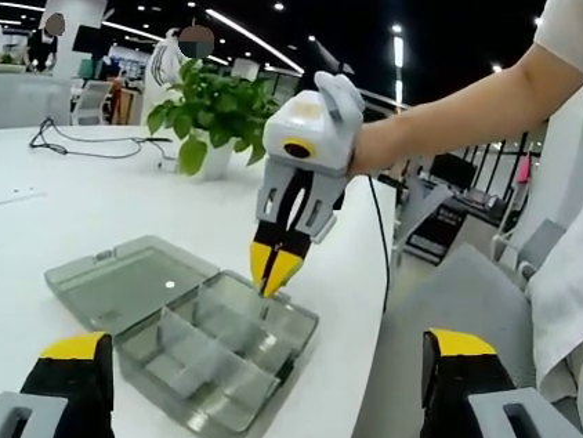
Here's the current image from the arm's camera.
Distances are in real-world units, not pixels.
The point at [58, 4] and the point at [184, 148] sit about five hundred forty-two centimetres from each other.
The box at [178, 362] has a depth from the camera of twenty-two centimetres.
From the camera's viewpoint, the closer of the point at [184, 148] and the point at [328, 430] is the point at [328, 430].
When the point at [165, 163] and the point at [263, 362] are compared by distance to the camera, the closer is the point at [263, 362].
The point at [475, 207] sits two hundred fifty-three centimetres from the camera.
